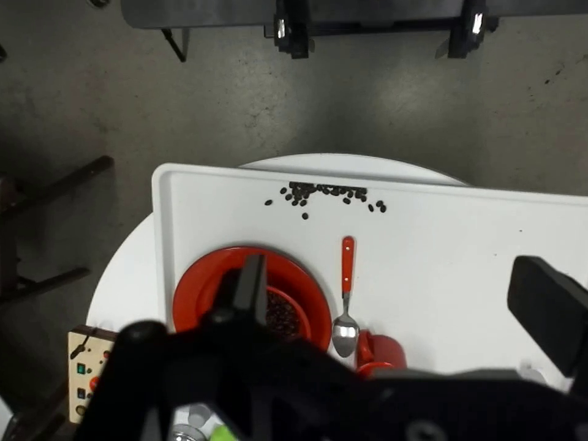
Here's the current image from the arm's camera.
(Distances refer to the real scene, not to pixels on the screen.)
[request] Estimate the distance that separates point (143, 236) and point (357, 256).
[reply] approx. 0.346 m
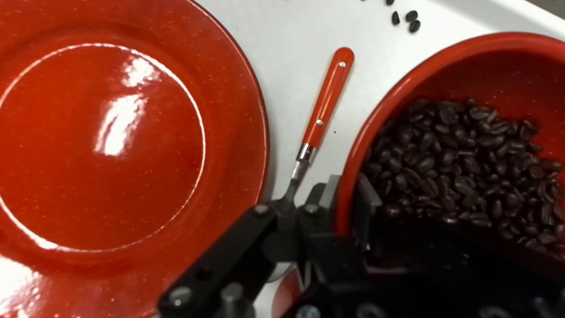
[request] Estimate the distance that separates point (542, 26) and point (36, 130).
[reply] approx. 0.409 m
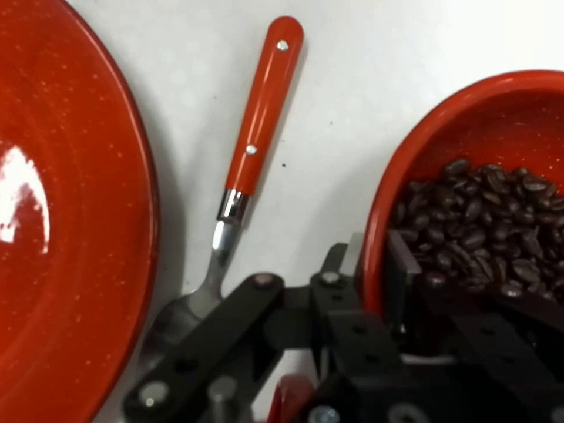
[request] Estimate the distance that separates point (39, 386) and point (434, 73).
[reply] approx. 0.227 m
